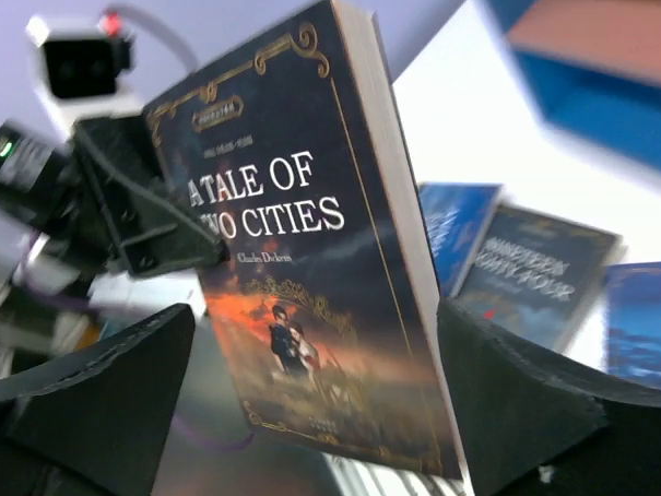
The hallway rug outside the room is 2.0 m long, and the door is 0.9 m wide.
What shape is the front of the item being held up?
Its front is rectangular.
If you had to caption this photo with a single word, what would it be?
Books
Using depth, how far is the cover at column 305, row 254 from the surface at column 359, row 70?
about 7.1 centimetres
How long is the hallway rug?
The hallway rug is 2.0 m long.
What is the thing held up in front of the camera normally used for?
It is normally used for reading a story.
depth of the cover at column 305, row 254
about 17.3 centimetres
